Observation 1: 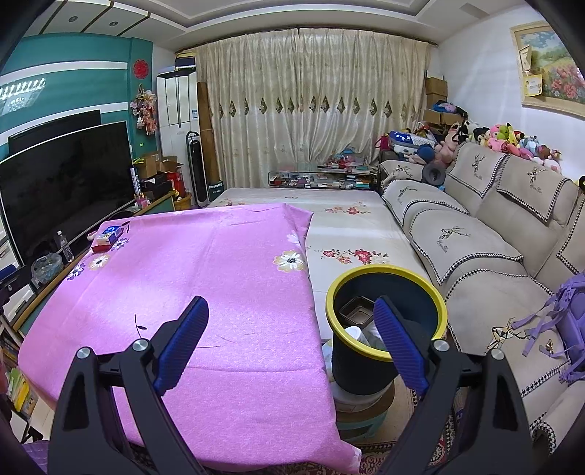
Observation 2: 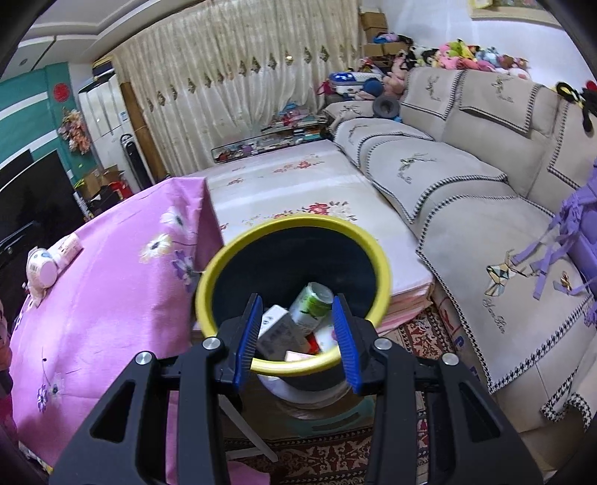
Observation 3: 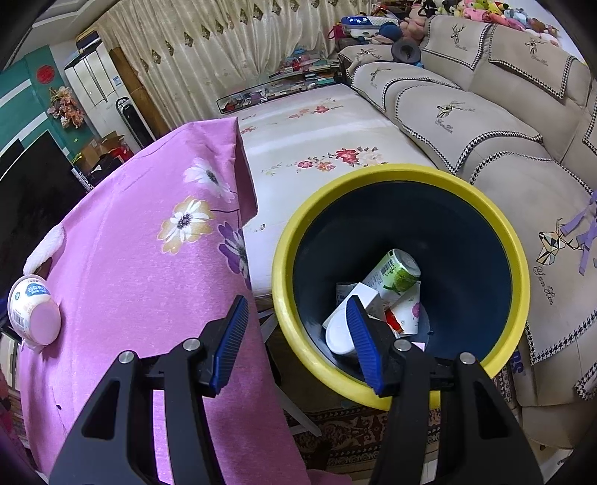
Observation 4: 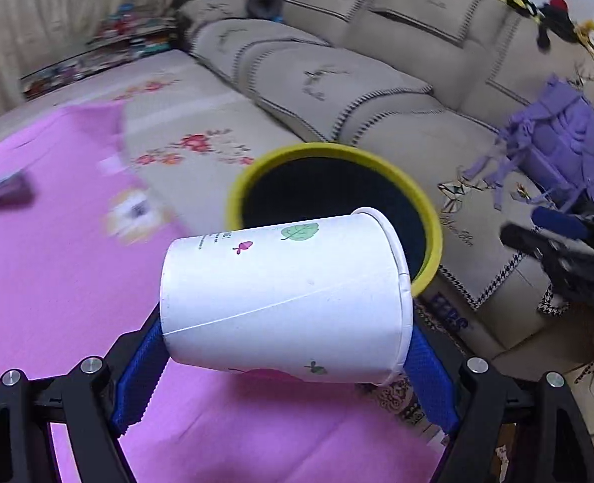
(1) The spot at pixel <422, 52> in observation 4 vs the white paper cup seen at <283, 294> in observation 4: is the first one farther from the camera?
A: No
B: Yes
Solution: B
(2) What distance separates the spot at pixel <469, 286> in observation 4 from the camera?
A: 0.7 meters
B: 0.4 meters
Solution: A
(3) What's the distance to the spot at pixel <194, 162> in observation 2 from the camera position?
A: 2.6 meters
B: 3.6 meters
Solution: A
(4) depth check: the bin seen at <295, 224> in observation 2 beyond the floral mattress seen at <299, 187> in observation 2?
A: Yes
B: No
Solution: B
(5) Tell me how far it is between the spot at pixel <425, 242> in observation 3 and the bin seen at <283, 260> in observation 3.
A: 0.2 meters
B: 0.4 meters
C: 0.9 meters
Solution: A
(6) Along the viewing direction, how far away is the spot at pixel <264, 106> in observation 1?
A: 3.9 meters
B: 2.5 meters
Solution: B
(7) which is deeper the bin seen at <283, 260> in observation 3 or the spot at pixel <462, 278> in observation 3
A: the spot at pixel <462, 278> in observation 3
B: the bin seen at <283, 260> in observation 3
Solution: A
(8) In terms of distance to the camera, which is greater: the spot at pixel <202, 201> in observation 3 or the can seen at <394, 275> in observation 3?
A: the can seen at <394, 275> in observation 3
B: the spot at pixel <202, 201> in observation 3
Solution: A
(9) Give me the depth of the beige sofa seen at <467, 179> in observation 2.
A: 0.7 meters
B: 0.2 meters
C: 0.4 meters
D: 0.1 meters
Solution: A
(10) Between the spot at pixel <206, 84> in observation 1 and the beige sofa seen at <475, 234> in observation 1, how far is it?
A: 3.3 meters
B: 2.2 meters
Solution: A
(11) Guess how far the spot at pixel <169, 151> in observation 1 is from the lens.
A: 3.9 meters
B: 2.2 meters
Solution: B
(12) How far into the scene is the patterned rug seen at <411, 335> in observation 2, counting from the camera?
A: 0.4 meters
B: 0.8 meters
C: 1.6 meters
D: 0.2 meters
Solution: B
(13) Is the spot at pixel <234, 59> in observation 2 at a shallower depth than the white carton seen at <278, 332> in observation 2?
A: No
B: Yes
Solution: A
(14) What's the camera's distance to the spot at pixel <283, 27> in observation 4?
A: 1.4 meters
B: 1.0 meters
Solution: A
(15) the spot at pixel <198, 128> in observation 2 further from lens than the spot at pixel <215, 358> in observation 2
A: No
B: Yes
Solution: B
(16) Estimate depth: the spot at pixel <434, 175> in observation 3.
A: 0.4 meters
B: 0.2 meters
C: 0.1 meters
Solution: B
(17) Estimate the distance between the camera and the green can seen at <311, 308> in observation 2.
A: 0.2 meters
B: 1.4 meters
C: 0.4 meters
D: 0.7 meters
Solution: C
